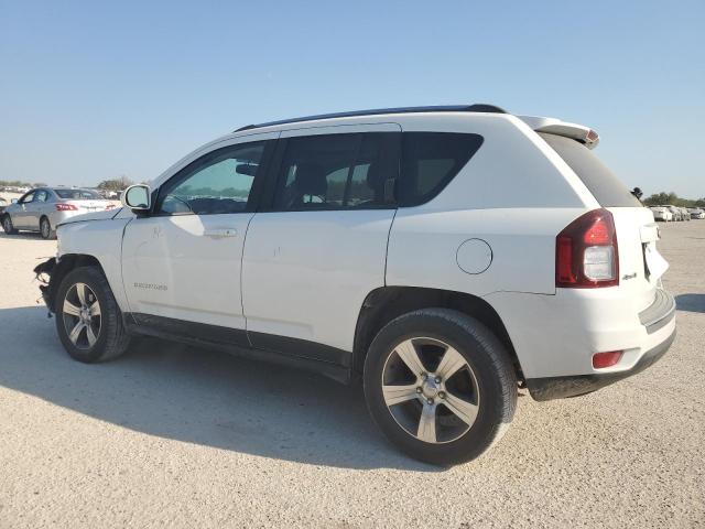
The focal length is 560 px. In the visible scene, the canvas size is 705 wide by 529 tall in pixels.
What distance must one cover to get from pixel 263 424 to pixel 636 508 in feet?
6.87

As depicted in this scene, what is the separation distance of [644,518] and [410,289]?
5.00 feet

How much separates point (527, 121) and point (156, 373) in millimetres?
3375

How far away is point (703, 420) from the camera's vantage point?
3.61m

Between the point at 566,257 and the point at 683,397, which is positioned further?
the point at 683,397

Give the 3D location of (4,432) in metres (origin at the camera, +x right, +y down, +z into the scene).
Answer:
(-2.05, 0.99, 3.33)

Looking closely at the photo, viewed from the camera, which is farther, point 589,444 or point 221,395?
point 221,395

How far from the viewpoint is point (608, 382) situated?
2781mm

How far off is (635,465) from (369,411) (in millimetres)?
1450

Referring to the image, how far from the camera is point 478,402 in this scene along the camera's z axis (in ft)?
9.42

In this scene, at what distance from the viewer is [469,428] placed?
9.57ft

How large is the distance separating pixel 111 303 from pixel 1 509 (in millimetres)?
2240

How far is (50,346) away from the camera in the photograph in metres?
5.24

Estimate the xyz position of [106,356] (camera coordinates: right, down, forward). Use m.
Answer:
(-2.04, 0.76, 4.67)

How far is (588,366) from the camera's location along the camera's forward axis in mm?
2691

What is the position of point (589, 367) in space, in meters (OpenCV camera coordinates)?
(1.13, 0.49, 2.69)

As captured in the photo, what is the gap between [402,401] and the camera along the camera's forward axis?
3121 mm

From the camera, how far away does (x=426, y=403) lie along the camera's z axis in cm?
306

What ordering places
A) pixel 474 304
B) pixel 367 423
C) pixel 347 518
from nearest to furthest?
pixel 347 518, pixel 474 304, pixel 367 423

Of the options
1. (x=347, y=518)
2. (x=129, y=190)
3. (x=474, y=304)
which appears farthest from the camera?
(x=129, y=190)

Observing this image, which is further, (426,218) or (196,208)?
(196,208)

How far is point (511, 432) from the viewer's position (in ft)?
11.3

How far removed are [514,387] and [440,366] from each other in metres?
0.39
